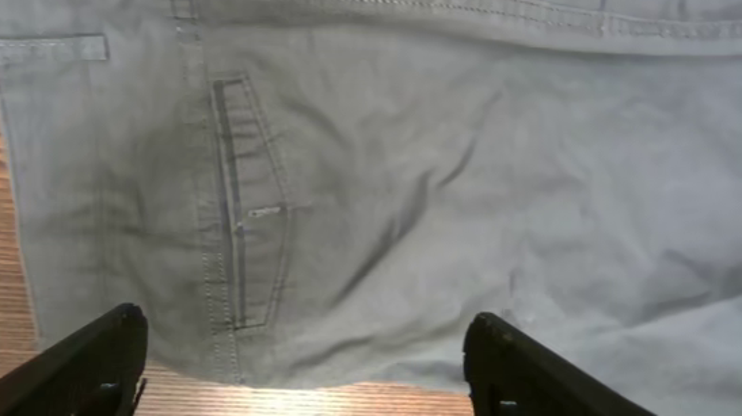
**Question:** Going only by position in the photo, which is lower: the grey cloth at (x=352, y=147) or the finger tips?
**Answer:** the finger tips

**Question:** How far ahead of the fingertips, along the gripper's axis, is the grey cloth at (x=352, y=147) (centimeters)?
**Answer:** 15.7 centimetres

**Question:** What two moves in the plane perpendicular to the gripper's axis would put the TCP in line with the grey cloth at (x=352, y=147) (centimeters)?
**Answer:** right by 2.3 centimetres; down by 2.3 centimetres

